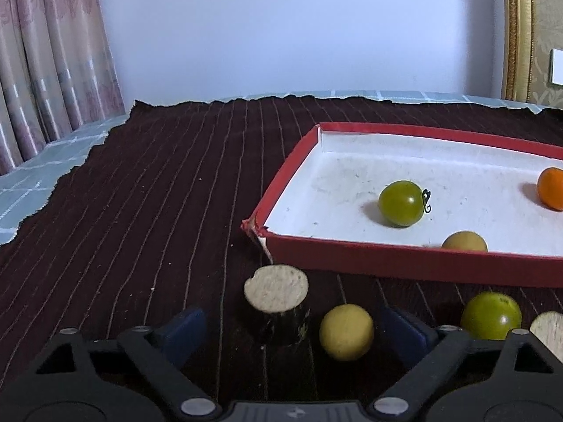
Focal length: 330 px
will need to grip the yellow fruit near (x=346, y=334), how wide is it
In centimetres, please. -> 2.6 cm
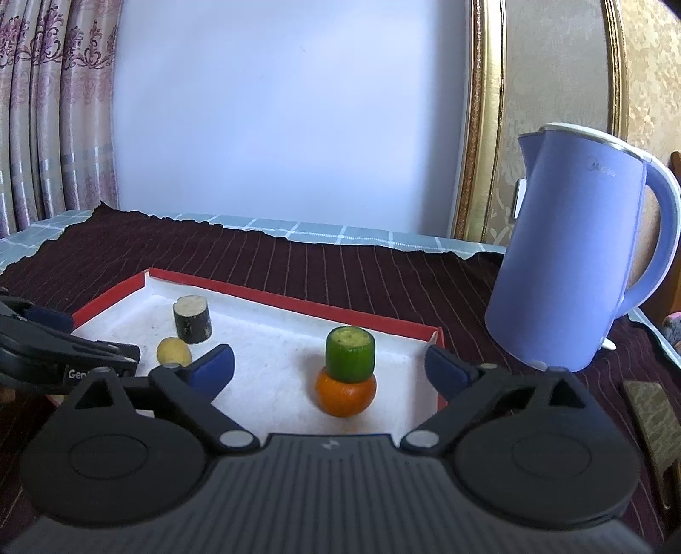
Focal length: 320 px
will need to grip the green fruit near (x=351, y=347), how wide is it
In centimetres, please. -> 3.1 cm
